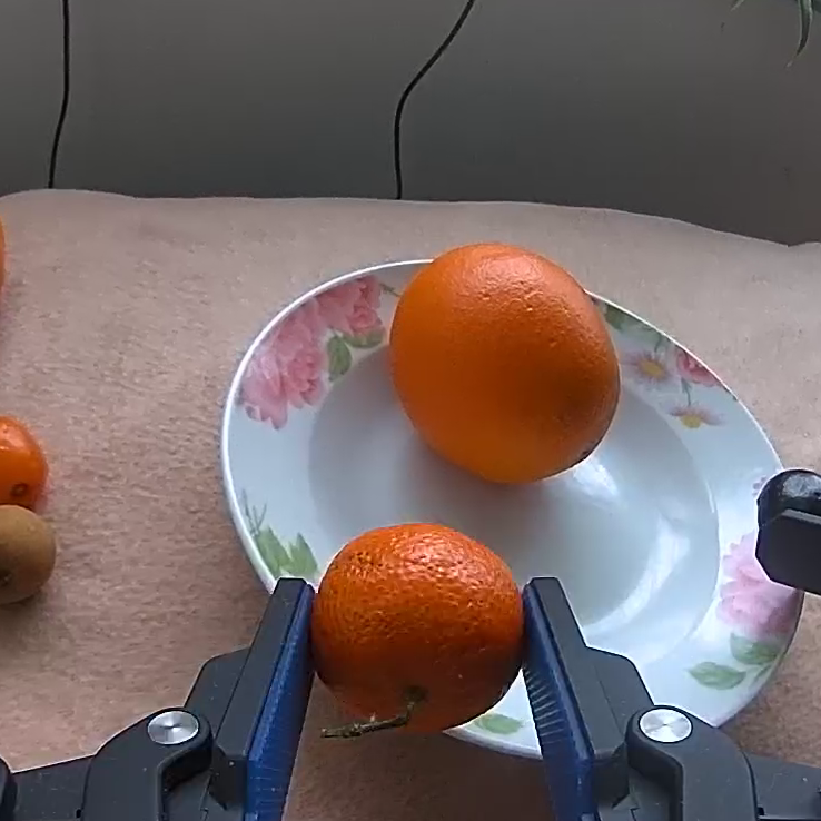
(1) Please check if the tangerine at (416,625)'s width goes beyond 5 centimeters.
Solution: no
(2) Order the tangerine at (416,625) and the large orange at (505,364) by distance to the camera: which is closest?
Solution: the tangerine
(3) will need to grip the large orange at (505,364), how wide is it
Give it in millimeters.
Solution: 62 millimeters
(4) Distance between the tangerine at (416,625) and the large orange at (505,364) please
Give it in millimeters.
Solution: 92 millimeters
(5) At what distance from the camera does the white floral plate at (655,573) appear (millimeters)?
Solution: 200 millimeters
